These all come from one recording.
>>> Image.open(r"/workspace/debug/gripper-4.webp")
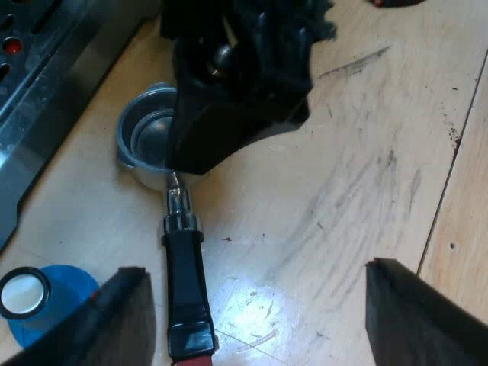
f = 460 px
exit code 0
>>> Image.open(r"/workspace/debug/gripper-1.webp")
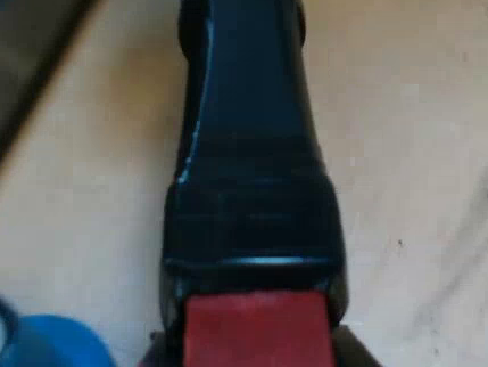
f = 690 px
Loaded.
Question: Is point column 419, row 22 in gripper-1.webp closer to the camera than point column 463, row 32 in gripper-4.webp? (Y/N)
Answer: Y

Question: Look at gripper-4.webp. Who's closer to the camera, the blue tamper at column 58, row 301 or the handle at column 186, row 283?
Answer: the blue tamper

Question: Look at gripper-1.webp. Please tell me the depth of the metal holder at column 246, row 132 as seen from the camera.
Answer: roughly 115 mm

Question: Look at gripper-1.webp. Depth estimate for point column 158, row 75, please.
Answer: roughly 277 mm

